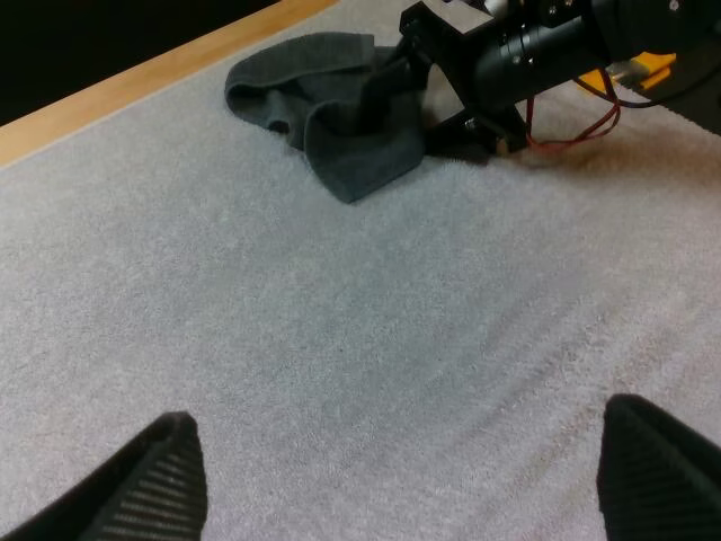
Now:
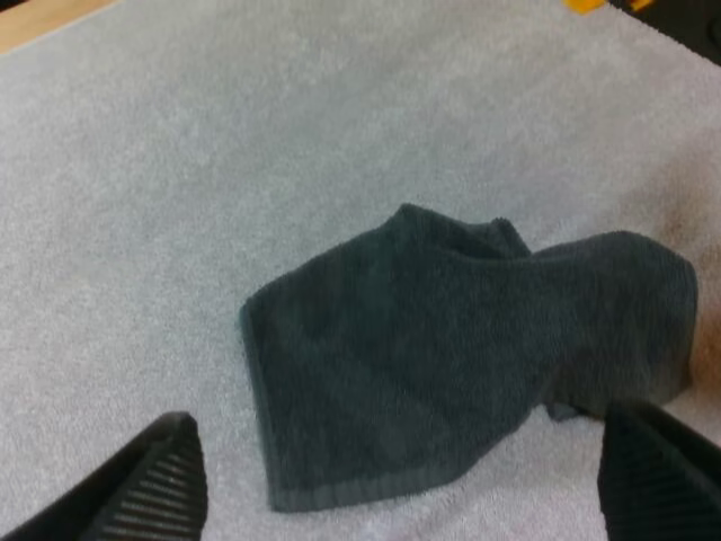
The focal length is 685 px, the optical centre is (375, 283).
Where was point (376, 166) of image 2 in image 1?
[398, 246]
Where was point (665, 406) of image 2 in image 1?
hidden
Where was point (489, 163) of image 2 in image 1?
[508, 242]
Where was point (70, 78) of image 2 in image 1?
[107, 168]
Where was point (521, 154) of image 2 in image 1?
[538, 232]
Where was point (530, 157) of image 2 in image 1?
[547, 234]
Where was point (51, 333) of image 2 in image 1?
[85, 417]
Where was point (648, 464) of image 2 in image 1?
on the gripper
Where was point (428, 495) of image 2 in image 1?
out of view
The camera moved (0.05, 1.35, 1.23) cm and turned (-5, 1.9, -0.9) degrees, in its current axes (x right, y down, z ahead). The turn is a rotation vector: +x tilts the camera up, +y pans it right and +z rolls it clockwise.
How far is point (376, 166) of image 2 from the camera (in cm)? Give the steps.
In image 1: (398, 246)
Lens distortion: small
With the camera's turn undone = (398, 246) rotated by (5, -1.9, 0.9) degrees = (376, 186)
Disparity in y = 186 − 166 = 20 px
Pixels from centre = 186 − 283 = -97 px
Depth = (focal length × move down − pixels from centre × move ahead) / disparity = (685 × 1.35 − (-97) × 1.23) / 20 = (924.75 − (-119.31)) / 20 = 1044.06 / 20 = 52.2 cm
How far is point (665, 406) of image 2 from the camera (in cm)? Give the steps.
In image 1: hidden, so can't triangulate
Depth by eye ≈ 42.7 cm
